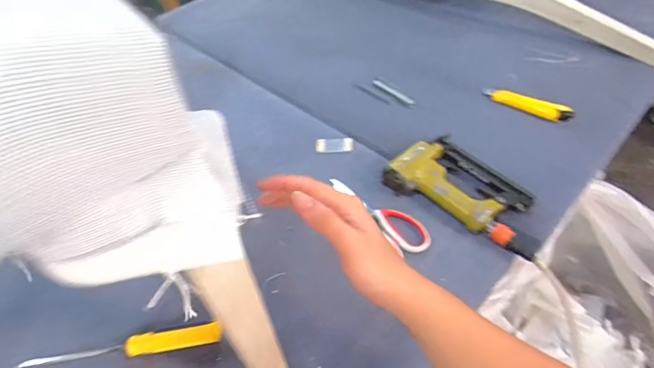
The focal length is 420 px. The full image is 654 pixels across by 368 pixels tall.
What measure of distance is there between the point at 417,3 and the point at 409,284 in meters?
0.88

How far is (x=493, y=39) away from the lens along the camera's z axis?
0.88 m

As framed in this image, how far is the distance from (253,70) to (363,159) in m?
0.38

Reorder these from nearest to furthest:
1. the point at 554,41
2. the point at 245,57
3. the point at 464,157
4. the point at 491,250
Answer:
the point at 491,250 < the point at 464,157 < the point at 554,41 < the point at 245,57

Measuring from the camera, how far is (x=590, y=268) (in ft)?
3.96

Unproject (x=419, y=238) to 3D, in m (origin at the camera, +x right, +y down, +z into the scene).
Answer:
(0.137, 0.081, 0.622)

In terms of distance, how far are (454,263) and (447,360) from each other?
235 mm

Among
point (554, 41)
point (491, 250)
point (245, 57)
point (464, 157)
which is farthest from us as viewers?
point (245, 57)

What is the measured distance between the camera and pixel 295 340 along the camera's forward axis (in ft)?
1.70

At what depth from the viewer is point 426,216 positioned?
65.0cm

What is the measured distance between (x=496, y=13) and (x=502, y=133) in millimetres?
306

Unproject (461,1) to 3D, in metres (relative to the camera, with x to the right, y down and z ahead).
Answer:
(0.315, -0.428, 0.990)

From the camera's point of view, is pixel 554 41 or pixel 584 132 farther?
pixel 554 41

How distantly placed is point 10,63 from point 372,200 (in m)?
0.57

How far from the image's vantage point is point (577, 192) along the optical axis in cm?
72.2

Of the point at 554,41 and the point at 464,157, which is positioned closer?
the point at 464,157

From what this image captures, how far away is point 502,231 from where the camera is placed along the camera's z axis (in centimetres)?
59.4

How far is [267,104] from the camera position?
0.86 meters

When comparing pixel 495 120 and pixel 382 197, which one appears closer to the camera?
pixel 382 197

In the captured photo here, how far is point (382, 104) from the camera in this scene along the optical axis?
81.4cm

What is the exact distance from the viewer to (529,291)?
3.477 ft

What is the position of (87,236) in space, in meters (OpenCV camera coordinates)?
(-0.111, 0.024, 0.195)

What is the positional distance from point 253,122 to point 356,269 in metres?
0.52
